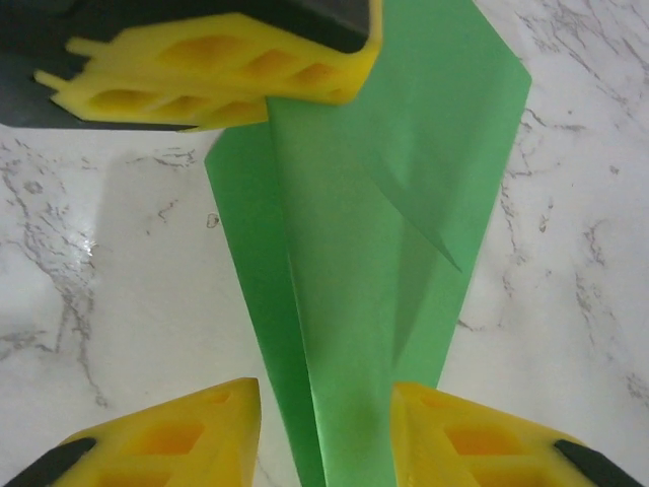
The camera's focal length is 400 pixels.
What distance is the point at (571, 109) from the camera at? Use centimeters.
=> 16.4 centimeters
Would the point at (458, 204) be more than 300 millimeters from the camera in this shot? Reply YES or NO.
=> NO
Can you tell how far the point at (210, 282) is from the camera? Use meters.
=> 0.123 meters
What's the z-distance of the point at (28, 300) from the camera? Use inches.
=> 4.5 inches
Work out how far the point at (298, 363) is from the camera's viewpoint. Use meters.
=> 0.114 meters
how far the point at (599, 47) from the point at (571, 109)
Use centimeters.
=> 4.2 centimeters
